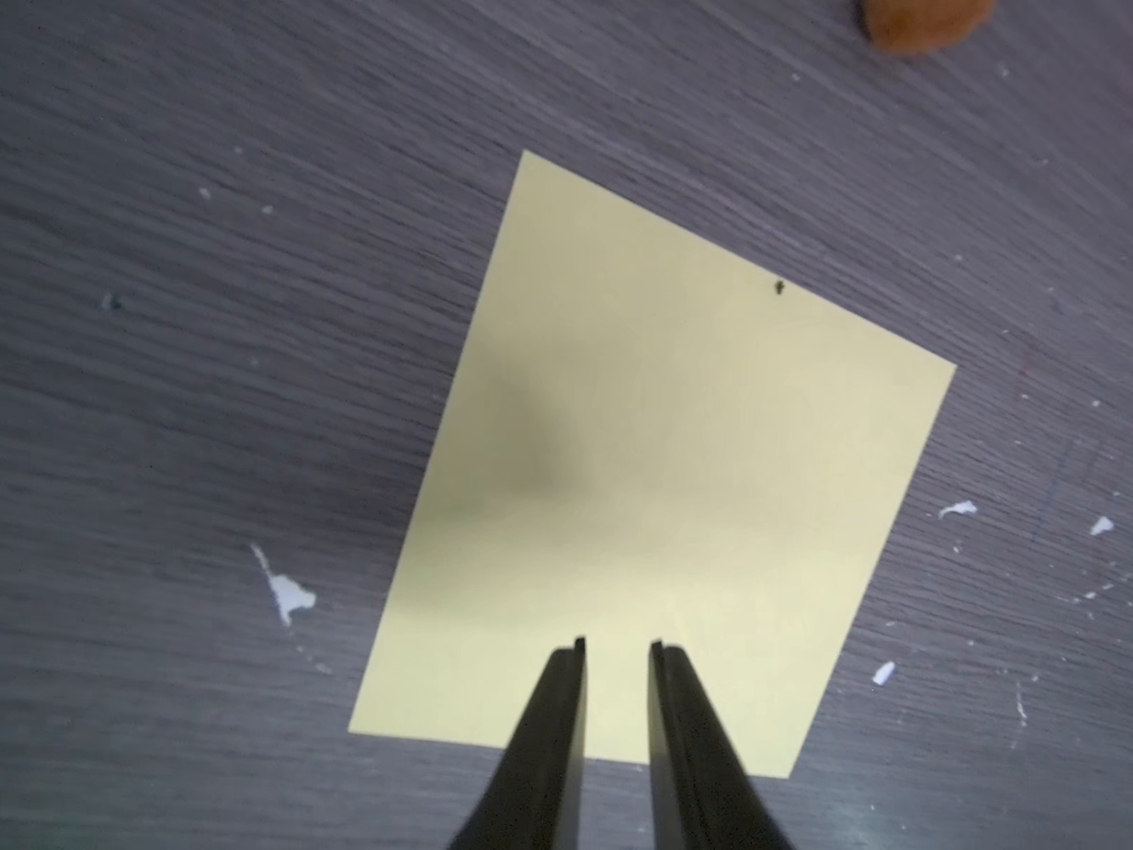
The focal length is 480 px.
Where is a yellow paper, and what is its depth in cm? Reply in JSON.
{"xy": [684, 423], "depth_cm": 13.2}
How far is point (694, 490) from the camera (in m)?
0.136
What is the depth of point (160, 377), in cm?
9.9
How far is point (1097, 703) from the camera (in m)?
0.204
